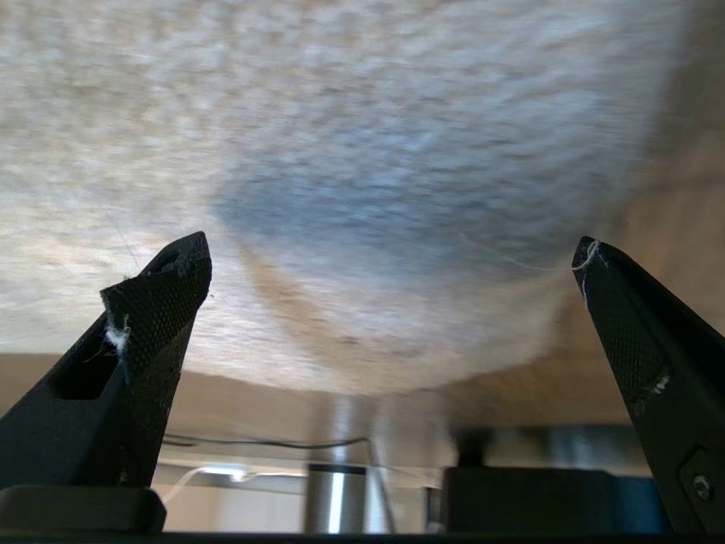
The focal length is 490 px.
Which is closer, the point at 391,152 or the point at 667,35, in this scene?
the point at 667,35

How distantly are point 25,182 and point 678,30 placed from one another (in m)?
0.152

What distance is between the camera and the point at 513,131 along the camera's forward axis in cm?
10.7

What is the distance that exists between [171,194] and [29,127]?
3.5 cm

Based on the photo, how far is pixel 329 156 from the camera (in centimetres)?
11.7

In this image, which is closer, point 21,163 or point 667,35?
point 667,35

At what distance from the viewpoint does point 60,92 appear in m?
0.105

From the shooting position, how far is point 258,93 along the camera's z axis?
0.335ft

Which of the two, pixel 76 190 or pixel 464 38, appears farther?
pixel 76 190

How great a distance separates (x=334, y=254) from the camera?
151mm

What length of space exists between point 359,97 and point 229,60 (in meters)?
0.026

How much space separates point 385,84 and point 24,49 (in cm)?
7.1

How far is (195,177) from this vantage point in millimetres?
127

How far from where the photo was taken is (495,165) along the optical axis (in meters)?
0.116

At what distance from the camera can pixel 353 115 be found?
0.347 ft

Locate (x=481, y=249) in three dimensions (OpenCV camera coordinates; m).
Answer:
(0.032, -0.006, 0.136)

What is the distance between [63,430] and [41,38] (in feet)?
0.243

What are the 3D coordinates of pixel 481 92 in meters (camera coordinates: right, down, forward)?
(0.023, -0.035, 0.099)

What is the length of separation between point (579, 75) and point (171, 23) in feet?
0.249

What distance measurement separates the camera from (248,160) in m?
0.121

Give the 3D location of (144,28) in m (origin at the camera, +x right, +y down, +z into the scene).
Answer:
(-0.040, -0.045, 0.090)
